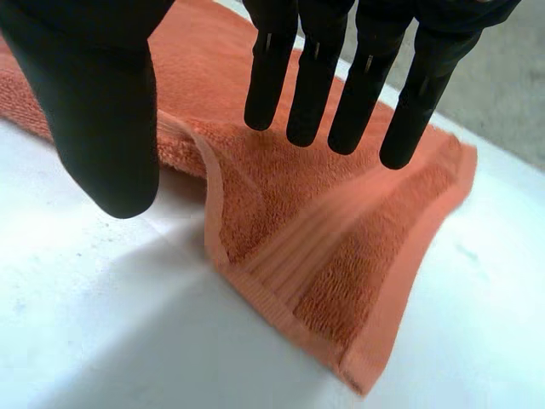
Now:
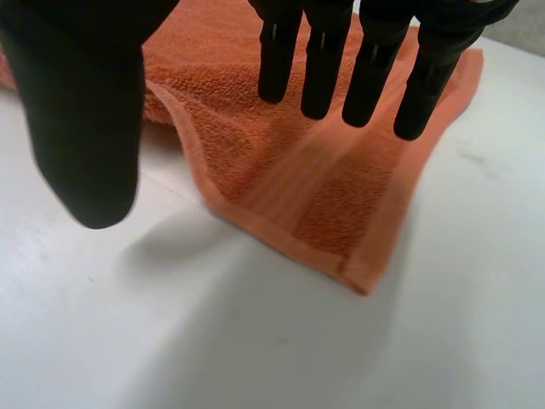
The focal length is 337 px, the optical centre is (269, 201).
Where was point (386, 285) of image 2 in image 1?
[384, 386]
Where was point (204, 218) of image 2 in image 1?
[206, 282]
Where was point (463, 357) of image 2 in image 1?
out of view
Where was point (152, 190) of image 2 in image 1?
[156, 241]
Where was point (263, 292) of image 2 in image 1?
[259, 379]
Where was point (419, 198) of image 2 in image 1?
[418, 290]
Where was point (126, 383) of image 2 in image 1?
out of view
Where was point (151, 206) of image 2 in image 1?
[152, 260]
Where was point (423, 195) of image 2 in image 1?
[422, 287]
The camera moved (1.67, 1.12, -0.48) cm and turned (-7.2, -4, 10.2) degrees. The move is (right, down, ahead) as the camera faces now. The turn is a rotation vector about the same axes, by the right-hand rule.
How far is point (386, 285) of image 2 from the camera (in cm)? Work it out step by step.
Match in image 1: (384, 386)
Lens distortion: small
Without the rotation = (384, 386) rotated by (7.2, 4, -10.2) degrees = (431, 315)
Disparity in x = 431 - 386 = 45 px
Pixels from centre = 431 - 269 = 162 px
Depth = (focal length * move right - pixels from centre * move ahead) / disparity = (337 * 1.67 - 162 * (-0.48)) / 45 = (562.79 - (-77.76)) / 45 = 640.55 / 45 = 14.2 cm
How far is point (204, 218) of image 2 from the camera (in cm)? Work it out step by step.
Match in image 1: (206, 282)
Lens distortion: small
Without the rotation = (206, 282) rotated by (7.2, 4, -10.2) degrees = (242, 245)
Disparity in x = 242 - 204 = 38 px
Pixels from centre = 242 - 269 = -27 px
Depth = (focal length * move right - pixels from centre * move ahead) / disparity = (337 * 1.67 - (-27) * (-0.48)) / 38 = (562.79 - 12.96) / 38 = 549.83 / 38 = 14.5 cm
